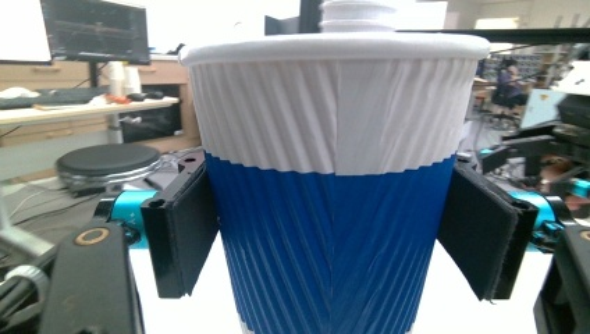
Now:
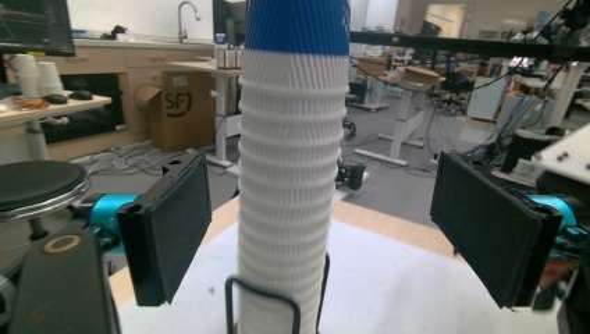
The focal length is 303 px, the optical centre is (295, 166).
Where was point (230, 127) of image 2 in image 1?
hidden
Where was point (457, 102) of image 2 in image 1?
[510, 117]
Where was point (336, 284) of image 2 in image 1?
hidden
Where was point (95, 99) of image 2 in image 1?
[165, 99]
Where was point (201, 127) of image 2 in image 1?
hidden
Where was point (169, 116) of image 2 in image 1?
hidden
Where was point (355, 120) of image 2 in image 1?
hidden
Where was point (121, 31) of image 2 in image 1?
[184, 47]
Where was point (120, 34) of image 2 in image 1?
[183, 50]
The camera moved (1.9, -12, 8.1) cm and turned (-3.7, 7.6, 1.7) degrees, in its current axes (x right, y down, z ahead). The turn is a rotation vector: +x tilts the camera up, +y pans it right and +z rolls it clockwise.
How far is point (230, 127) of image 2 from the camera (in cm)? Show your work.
In image 1: hidden, so can't triangulate
Estimated depth ≈ 226.6 cm
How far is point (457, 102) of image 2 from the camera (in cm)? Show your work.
In image 1: (510, 117)
Lens distortion: small
With the camera's turn undone = (510, 117) rotated by (3.7, -7.6, -1.7) degrees = (455, 96)
Shift in y = 96 - 102 = -6 px, too small to triangulate
Estimated depth ≈ 502.0 cm
